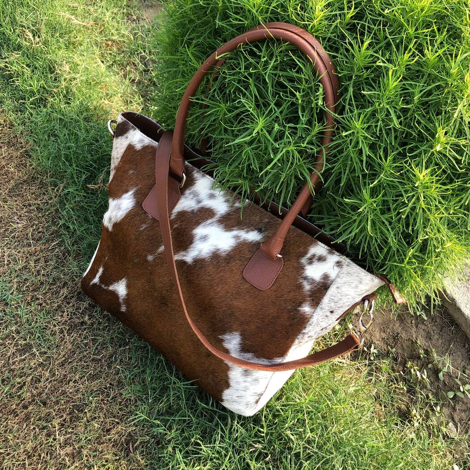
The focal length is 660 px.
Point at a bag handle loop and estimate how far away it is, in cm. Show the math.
Position in the image: (329, 103)
Edges: (261, 250), (275, 23)
Size in the image = √((275 - 261)² + (250 - 23)²) = 227 px
Real size ≈ 29.7 cm
Distance from the camera = focal length · real size / size in the image = 660 · 29.7 / 227 = 86.4 cm
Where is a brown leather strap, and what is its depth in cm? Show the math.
Position in the image: (172, 266)
Edges: (155, 157), (294, 367)
Size in the image = √((294 - 155)² + (367 - 157)²) = 252 px
Real size ≈ 35.6 cm
Distance from the camera = focal length · real size / size in the image = 660 · 35.6 / 252 = 93.2 cm
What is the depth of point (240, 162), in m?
0.903
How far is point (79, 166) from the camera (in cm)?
121.5
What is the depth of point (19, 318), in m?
1.086
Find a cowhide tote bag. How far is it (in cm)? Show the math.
Position in the image: (222, 257)
Edges: (183, 96), (273, 392)
Size in the image = √((273 - 183)² + (392 - 96)²) = 309 px
Real size ≈ 44.6 cm
Distance from the camera = focal length · real size / size in the image = 660 · 44.6 / 309 = 95.3 cm
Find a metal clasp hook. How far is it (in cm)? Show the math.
Position in the image: (361, 321)
Edges: (358, 347), (370, 301)
Size in the image = √((370 - 358)² + (347 - 301)²) = 48 px
Real size ≈ 7.0 cm
Distance from the camera = focal length · real size / size in the image = 660 · 7.0 / 48 = 96.2 cm
